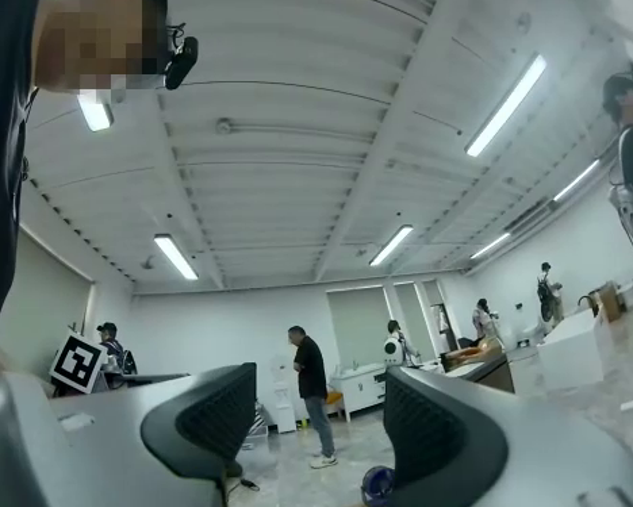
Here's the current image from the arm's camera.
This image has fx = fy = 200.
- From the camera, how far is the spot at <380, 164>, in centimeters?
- 188.0 cm.
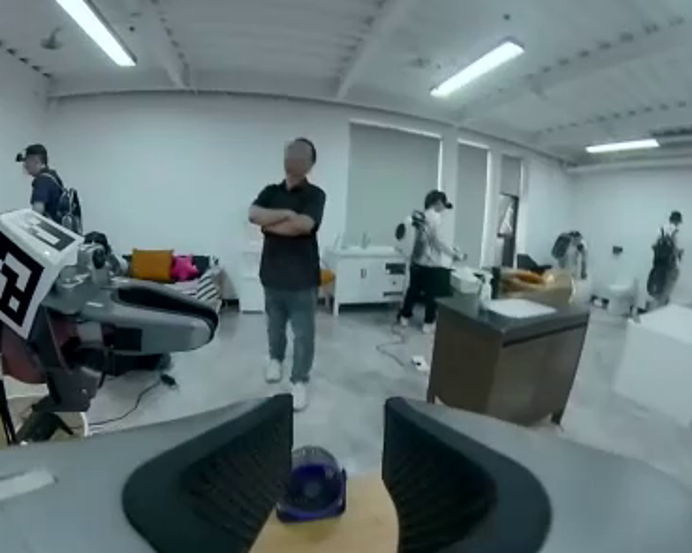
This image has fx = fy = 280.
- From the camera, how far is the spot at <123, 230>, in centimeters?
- 293.6 cm.
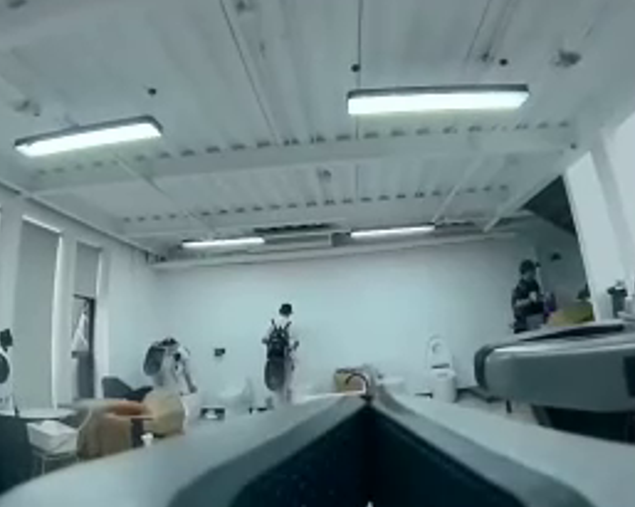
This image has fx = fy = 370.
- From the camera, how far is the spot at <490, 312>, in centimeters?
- 534.2 cm.
